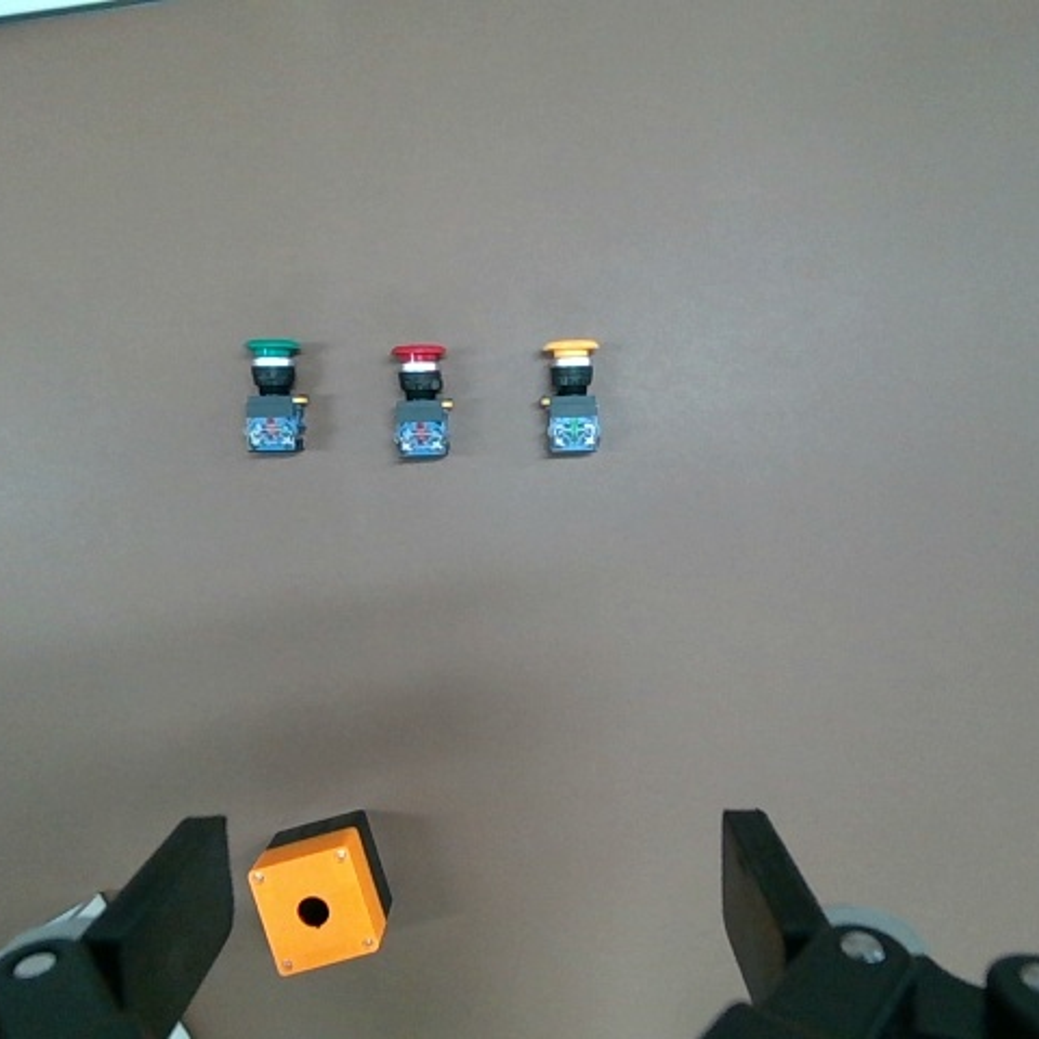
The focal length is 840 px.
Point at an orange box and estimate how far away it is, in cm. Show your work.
Pixel: (321, 892)
Endpoints: (302, 827), (340, 961)
Apparent size = √((340 - 302)² + (961 - 827)²) = 139 px
Actual size ≈ 9.6 cm
Depth = focal length · actual size / apparent size = 840 · 9.6 / 139 = 58.0 cm
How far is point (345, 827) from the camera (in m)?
0.620
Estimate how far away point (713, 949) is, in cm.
63.9
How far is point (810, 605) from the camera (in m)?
0.619
